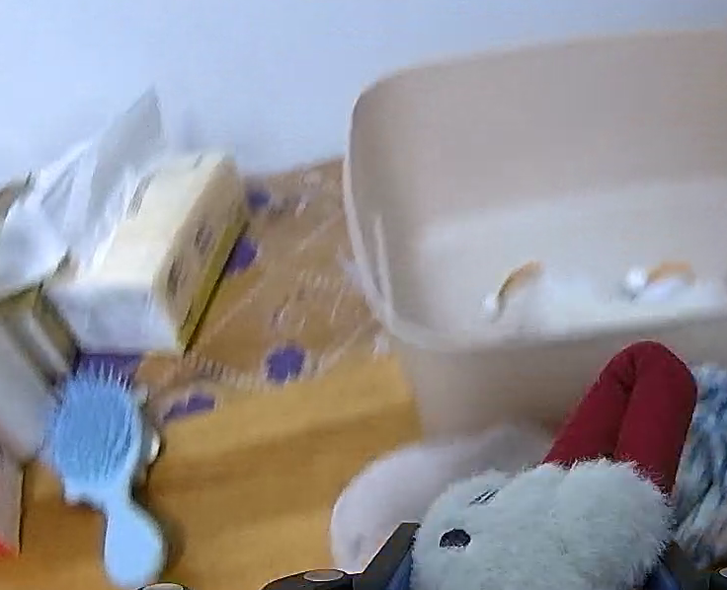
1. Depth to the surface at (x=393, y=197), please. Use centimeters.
42.2 centimetres.
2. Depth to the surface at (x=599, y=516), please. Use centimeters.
11.5 centimetres.
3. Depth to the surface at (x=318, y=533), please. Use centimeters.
35.9 centimetres.
